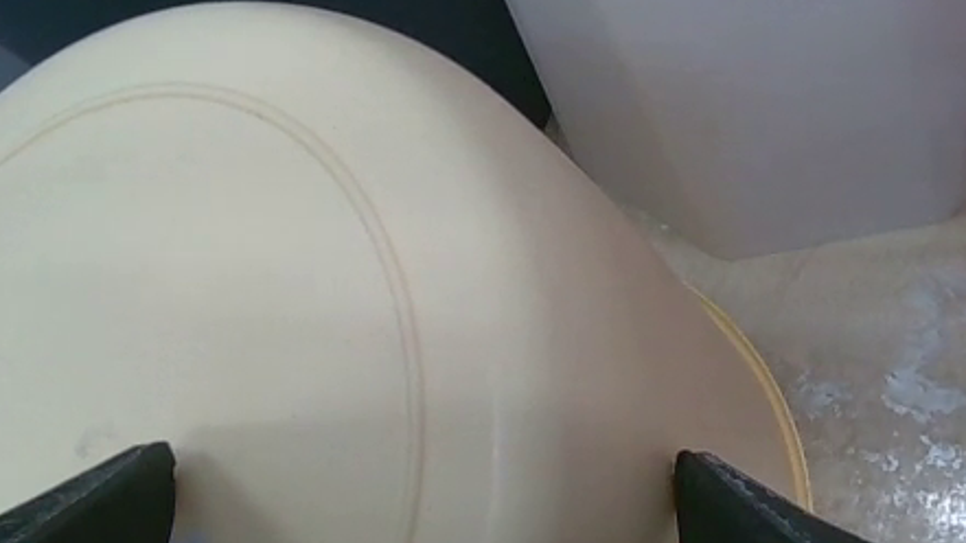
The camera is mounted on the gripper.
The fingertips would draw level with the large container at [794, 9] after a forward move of 12.5 cm.
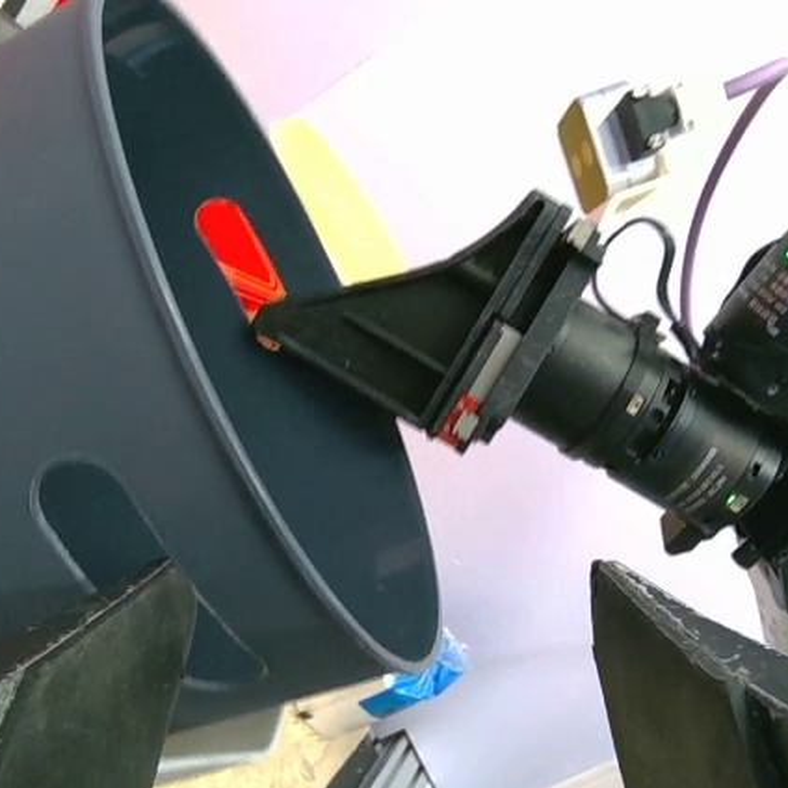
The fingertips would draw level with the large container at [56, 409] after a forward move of 1.3 cm.
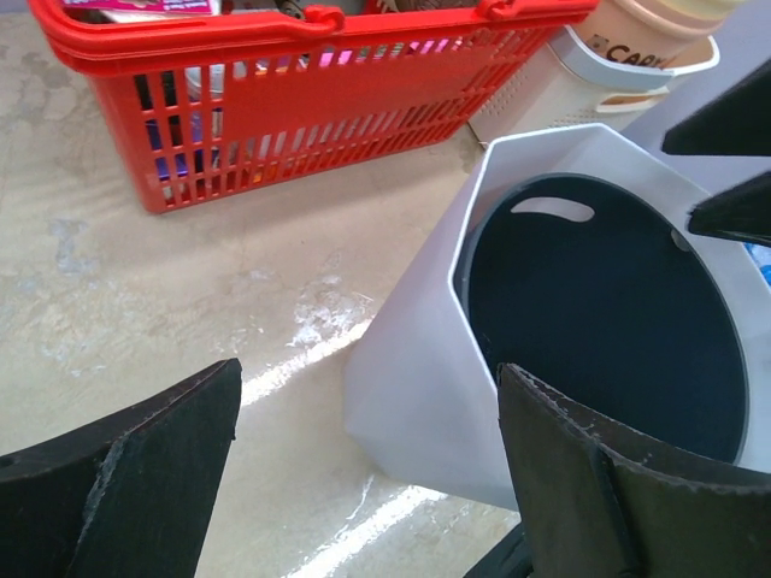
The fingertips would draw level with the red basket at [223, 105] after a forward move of 24.0 cm.
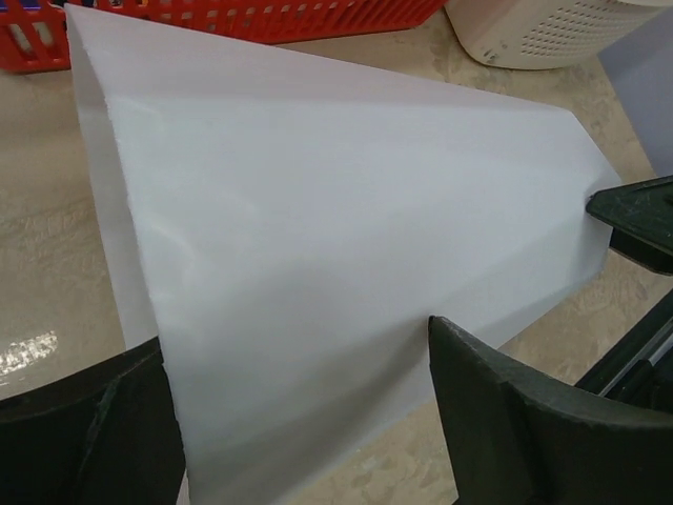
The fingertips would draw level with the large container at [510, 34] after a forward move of 36.8 cm.
